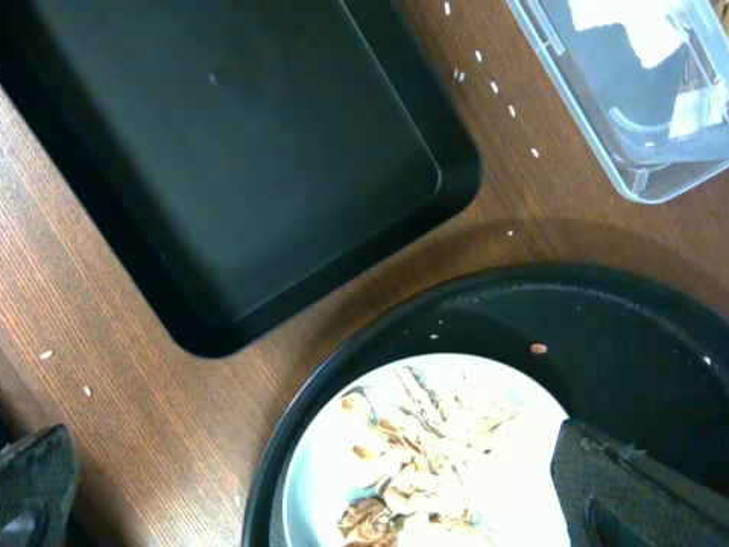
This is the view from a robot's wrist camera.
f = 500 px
Which is more close to camera, pixel (x=611, y=459) or pixel (x=655, y=23)? Pixel (x=611, y=459)
I want to know how far pixel (x=541, y=265) is from the camera. 30.6 cm
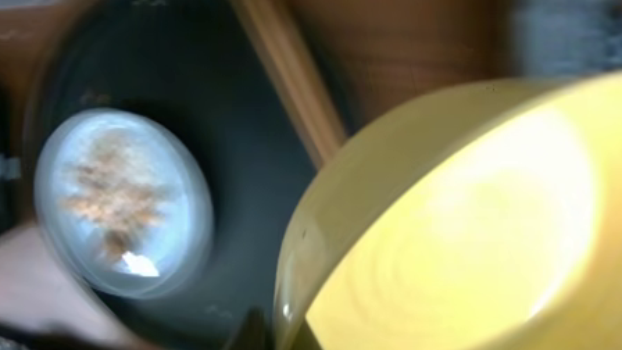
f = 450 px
Which is more close to camera, pixel (x=135, y=71) or pixel (x=607, y=14)? Pixel (x=607, y=14)
I want to know how far pixel (x=133, y=342) is from the camera. 48.8 cm
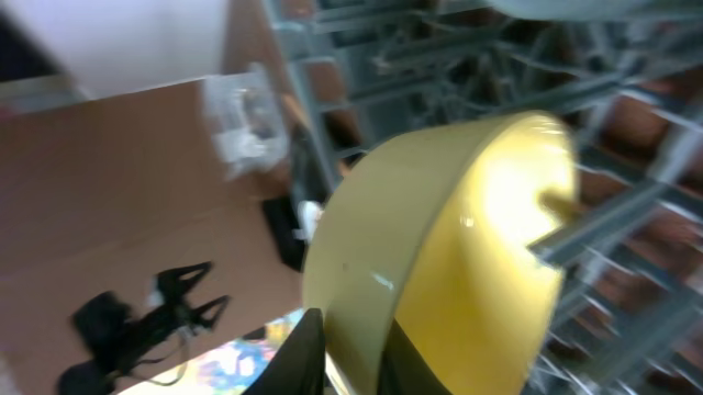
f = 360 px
I want to know how far pixel (x=408, y=322) is from the camera. 14.8 cm
